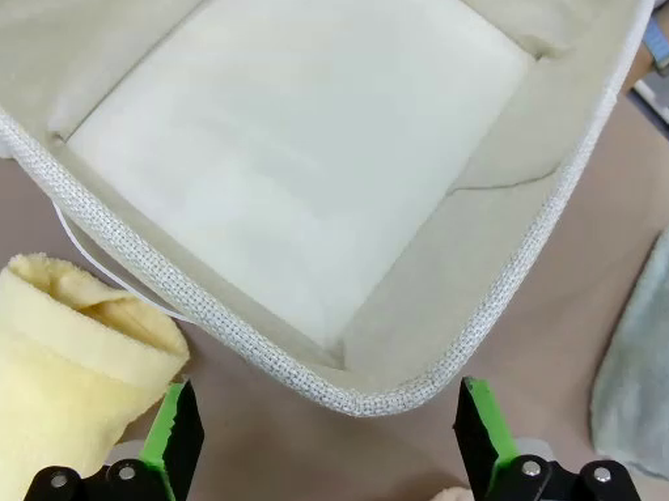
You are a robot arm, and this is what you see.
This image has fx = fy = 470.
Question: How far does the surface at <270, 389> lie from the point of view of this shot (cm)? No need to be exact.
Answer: I'd say 24 centimetres.

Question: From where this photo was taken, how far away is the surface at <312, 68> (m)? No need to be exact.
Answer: It's 0.27 metres away.

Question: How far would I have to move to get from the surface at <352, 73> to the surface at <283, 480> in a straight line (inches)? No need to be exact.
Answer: Looks like 9 inches.

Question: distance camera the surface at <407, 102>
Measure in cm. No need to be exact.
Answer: 28 centimetres.

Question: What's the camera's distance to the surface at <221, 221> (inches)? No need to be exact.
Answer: Roughly 10 inches.

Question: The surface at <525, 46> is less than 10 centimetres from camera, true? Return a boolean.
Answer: False

